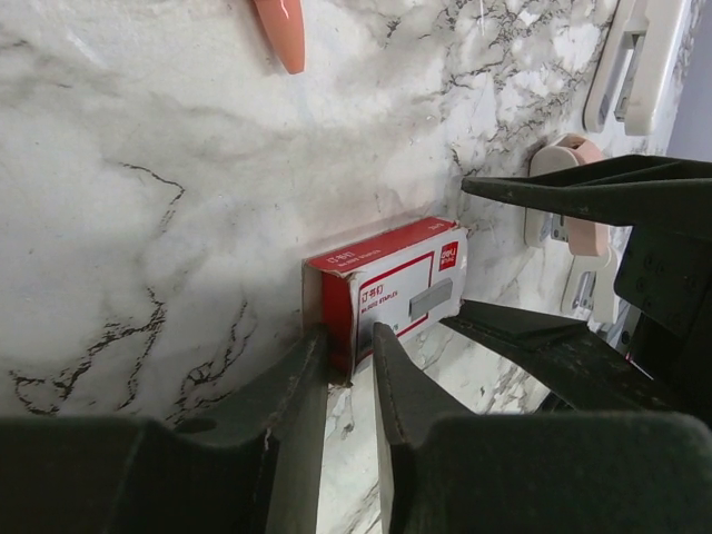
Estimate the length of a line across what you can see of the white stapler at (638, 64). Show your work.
Actual span ≈ 4.5 cm
Endpoints: (601, 54), (672, 75)
Span in the image = √((672 - 601)² + (75 - 54)²) = 74 px
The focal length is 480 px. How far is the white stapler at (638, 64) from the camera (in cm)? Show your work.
Distance = focal length · actual span / span in the image = 480 · 4.5 / 74 = 29.2 cm
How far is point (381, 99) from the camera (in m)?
0.149
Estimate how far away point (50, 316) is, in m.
0.090
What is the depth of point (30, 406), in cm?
9.1
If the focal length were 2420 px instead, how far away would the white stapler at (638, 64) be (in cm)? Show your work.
Distance = focal length · actual span / span in the image = 2420 · 4.5 / 74 = 147.2 cm
